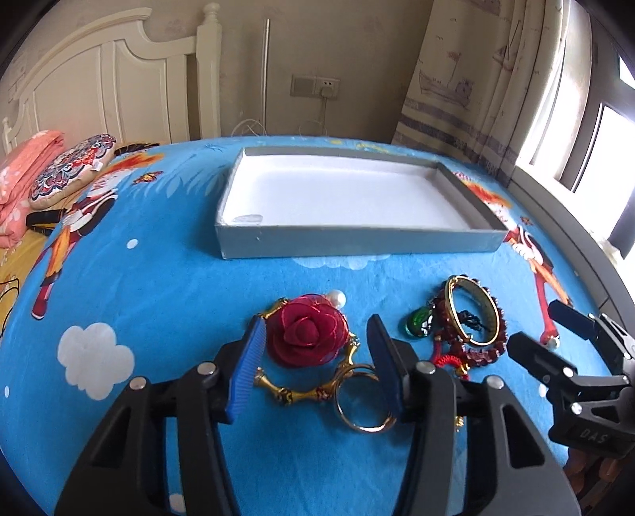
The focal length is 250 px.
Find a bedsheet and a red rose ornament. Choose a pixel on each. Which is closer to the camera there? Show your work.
Bedsheet: pixel (129, 291), depth ≈ 15.4 cm
Red rose ornament: pixel (307, 332), depth ≈ 12.9 cm
Depths: 12.9 < 15.4
Closer to the camera: red rose ornament
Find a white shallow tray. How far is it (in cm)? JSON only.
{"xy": [294, 201], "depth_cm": 25.0}
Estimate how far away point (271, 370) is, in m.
0.132
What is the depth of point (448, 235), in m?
0.200
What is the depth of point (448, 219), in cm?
26.4
